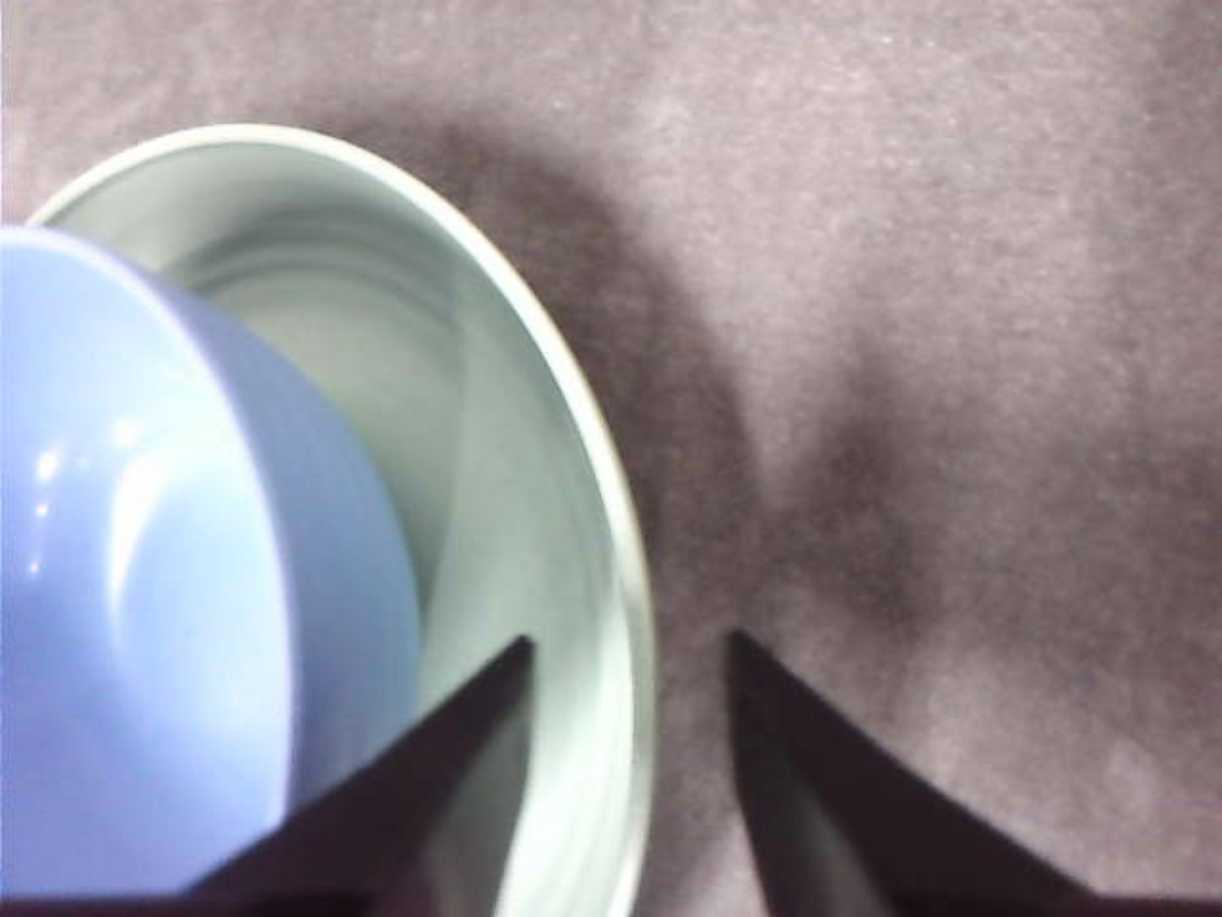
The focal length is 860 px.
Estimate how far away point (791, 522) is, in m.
0.140
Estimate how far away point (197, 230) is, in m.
0.174
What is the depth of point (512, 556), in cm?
15.3
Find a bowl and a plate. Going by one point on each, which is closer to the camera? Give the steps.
Bowl: at (155, 631), depth ≈ 17.7 cm
Plate: at (518, 478), depth ≈ 15.2 cm
Compare the depths: 15.2 < 17.7
Closer to the camera: plate
